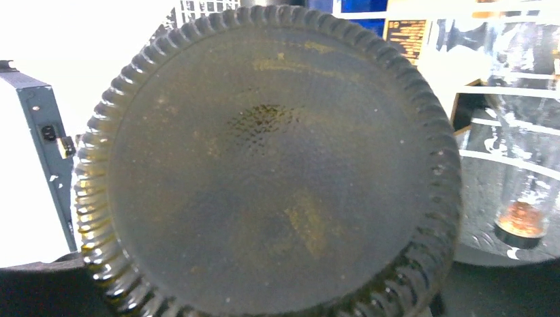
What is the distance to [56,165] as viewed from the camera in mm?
469

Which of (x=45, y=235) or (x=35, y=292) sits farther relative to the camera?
(x=45, y=235)

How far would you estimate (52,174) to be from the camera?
46.9cm

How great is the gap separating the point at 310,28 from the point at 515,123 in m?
0.251

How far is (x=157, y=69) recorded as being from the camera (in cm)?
7.2

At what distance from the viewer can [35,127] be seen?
17.23 inches

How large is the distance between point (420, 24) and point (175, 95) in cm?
20.1

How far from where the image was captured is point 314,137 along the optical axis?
0.073 m

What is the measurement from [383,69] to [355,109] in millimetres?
12

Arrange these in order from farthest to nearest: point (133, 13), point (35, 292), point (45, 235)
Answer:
1. point (133, 13)
2. point (45, 235)
3. point (35, 292)

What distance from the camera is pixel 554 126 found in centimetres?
22.1

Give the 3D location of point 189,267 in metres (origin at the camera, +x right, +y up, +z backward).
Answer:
(-0.019, -0.023, -0.063)

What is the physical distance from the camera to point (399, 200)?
68 millimetres

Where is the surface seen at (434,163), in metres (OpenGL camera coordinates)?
(0.036, -0.001, -0.068)

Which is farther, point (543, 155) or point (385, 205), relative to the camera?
point (543, 155)

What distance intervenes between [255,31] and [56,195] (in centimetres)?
55.1

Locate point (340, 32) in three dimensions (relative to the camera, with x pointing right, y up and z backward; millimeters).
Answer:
(15, 31, -74)

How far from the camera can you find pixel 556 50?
0.666 ft

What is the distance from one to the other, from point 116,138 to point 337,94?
0.175 ft

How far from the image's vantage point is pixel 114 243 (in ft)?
0.208

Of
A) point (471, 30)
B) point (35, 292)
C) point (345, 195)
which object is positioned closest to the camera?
point (35, 292)

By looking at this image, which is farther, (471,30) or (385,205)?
(471,30)

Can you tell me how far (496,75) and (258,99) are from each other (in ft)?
0.742
